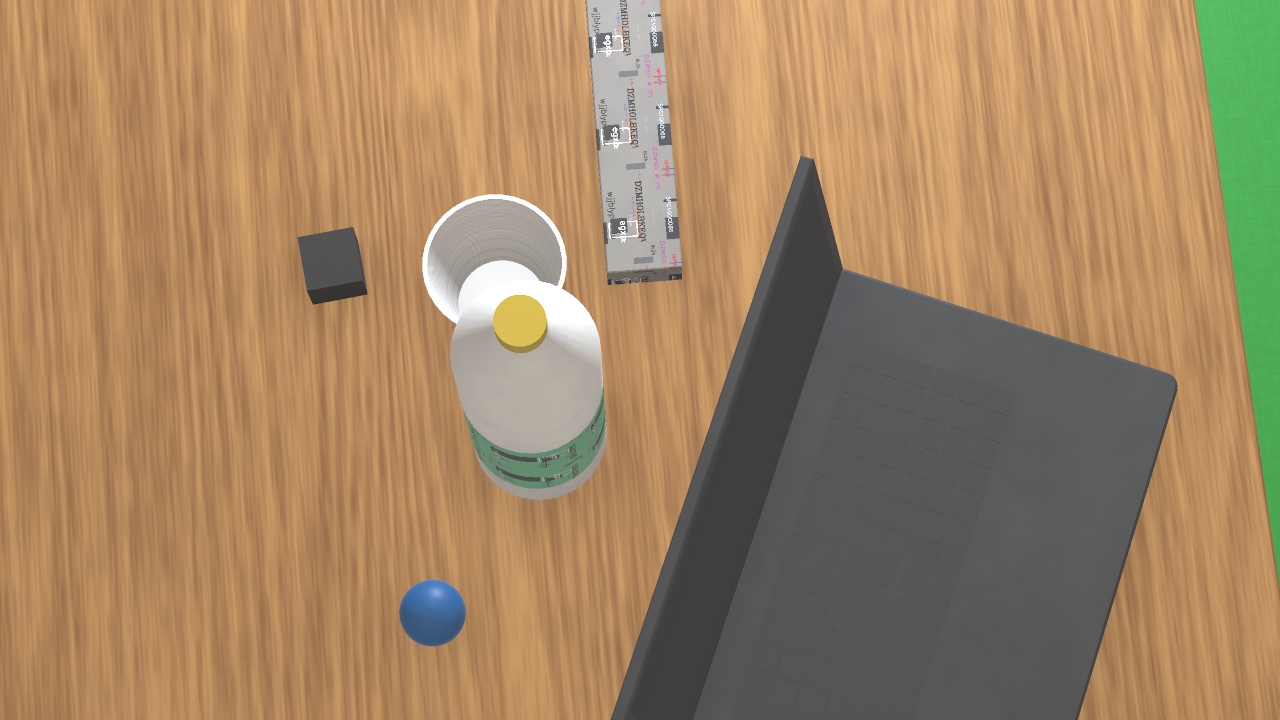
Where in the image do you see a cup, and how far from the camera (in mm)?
(489, 250), 1979 mm

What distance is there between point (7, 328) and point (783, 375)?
522 mm

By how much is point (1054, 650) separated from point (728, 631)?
0.688 ft

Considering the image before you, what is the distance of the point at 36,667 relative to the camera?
76.38 inches

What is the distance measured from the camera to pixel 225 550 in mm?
1957

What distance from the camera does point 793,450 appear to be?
1.959m

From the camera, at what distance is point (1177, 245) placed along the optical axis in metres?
2.002

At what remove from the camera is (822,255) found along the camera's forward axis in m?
1.898

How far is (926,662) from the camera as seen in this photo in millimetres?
1927

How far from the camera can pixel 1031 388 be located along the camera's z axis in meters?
1.968

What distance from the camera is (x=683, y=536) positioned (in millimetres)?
1730

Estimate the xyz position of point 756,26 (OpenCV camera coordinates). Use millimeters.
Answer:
(79, -226, 2038)

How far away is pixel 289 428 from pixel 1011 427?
474 mm

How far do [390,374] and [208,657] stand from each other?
22.0cm

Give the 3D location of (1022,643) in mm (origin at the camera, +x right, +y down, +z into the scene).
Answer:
(246, 182, 1930)

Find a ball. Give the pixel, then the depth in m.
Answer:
[432, 613], 1.904 m
